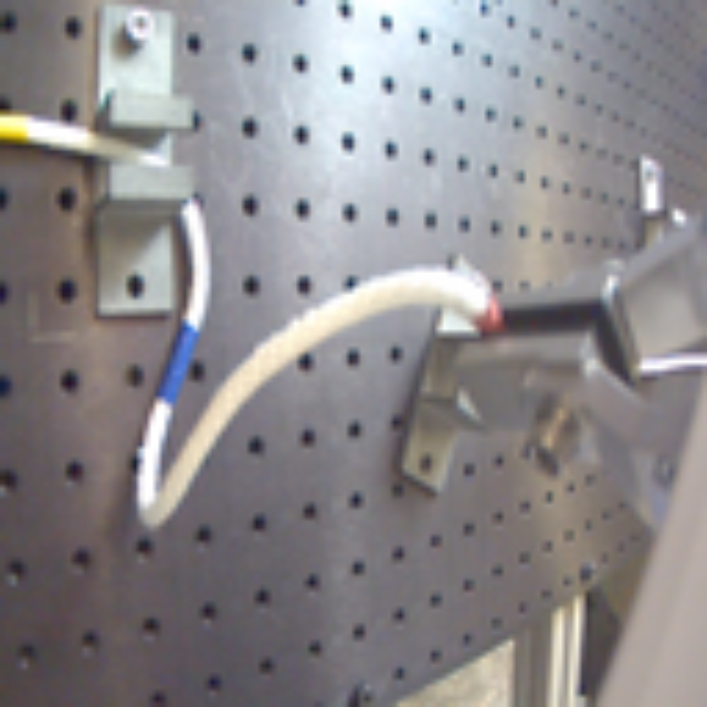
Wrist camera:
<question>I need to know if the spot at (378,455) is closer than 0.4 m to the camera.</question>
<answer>yes</answer>
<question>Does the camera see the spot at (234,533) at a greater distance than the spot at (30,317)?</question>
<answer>yes</answer>
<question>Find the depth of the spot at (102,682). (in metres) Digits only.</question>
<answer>0.19</answer>
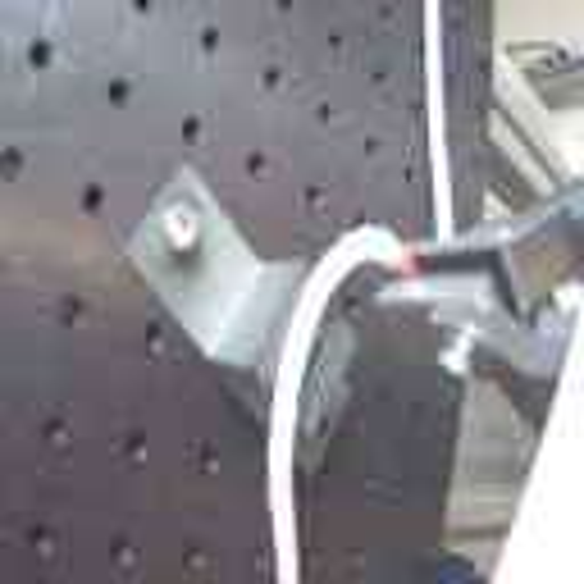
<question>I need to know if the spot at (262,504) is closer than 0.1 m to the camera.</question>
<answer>no</answer>
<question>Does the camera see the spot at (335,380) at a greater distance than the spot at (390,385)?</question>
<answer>no</answer>
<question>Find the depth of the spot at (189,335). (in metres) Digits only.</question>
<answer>0.14</answer>
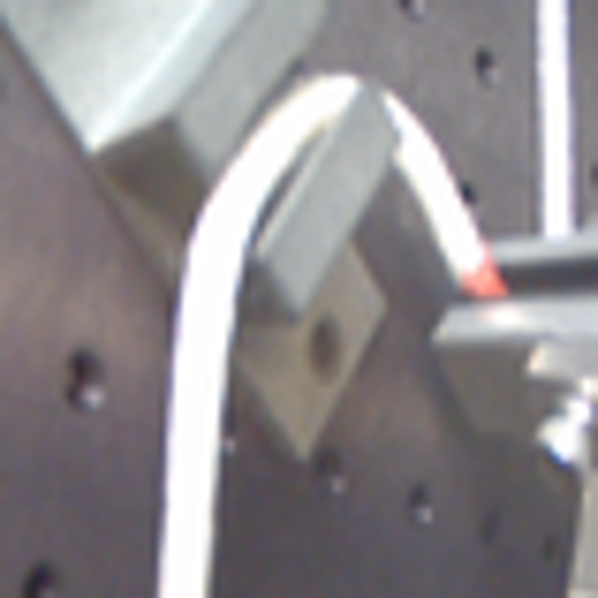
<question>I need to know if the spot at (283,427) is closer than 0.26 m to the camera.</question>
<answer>yes</answer>
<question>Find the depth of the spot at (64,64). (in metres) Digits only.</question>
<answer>0.11</answer>
